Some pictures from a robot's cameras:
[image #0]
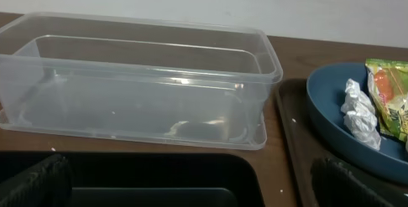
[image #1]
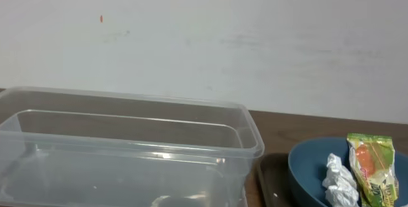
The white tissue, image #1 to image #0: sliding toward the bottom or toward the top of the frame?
toward the top
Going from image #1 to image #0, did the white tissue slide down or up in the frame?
up
